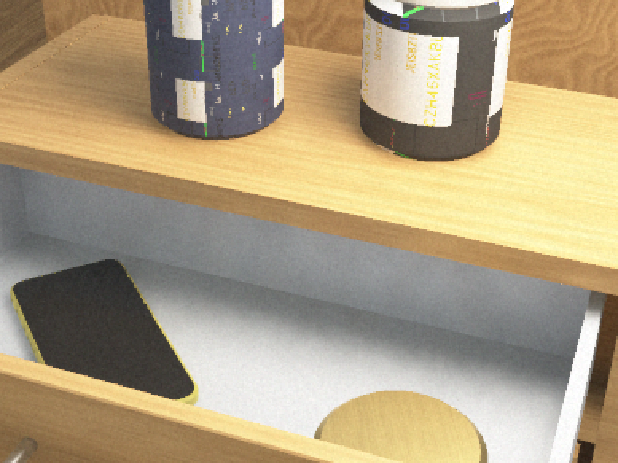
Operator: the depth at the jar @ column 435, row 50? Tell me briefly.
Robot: 56.4 centimetres, roughly.
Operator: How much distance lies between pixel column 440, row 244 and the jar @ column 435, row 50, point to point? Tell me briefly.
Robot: Straight line: 10.8 centimetres.
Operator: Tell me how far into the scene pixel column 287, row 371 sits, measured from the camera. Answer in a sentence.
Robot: I'd say 59.9 centimetres.
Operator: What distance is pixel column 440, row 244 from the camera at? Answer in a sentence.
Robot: The camera is 54.7 centimetres from pixel column 440, row 244.
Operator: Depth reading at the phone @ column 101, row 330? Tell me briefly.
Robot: 61.6 centimetres from the camera.
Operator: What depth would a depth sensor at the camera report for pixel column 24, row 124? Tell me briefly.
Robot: Close to 64.2 centimetres.
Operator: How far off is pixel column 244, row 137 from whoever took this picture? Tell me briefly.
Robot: 63.1 centimetres, roughly.
